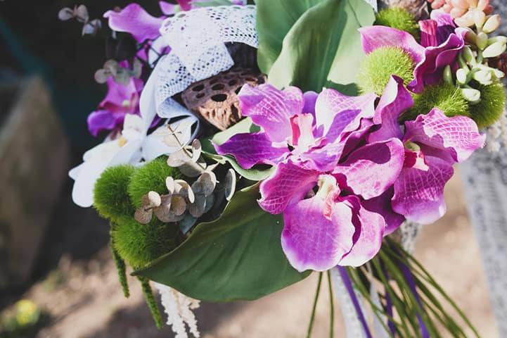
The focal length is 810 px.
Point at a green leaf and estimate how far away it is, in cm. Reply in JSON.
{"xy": [230, 256], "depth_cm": 58.7}
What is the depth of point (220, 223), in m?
0.558
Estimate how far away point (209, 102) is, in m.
0.595
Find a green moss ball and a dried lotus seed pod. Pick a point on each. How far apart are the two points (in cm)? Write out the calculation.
Green moss ball: at (143, 240), depth ≈ 56.6 cm
Dried lotus seed pod: at (220, 96), depth ≈ 59.8 cm
Offset across the image ≈ 11.7 cm
Depth offset = 59.8 - 56.6 = 3.2 cm
Distance = √(offset across the image² + depth offset²) = √(11.7² + 3.2²) = 12.1 cm
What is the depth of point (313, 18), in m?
0.584
